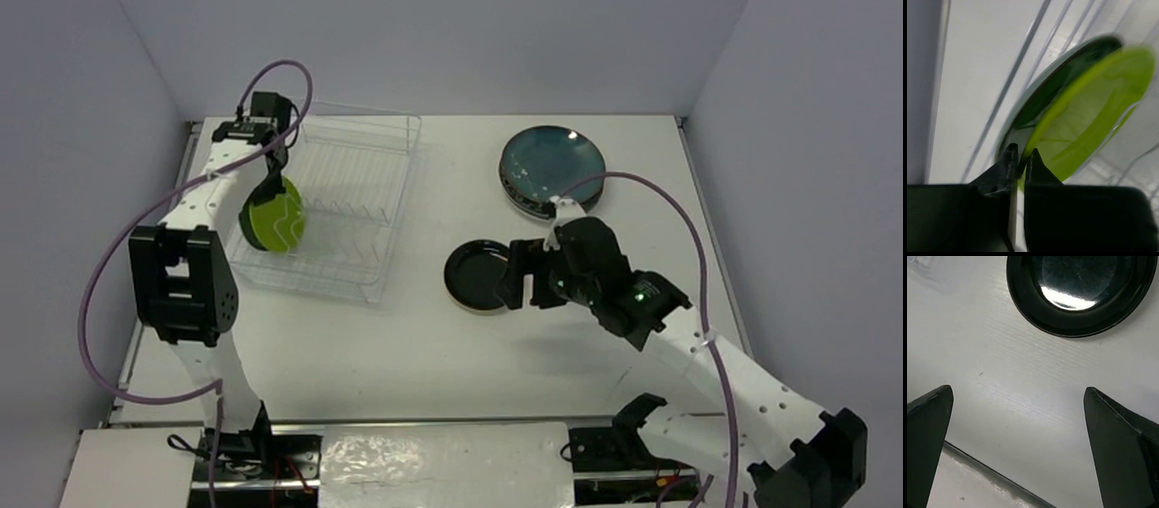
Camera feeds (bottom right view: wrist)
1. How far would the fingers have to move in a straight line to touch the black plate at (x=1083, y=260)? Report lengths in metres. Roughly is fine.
0.19
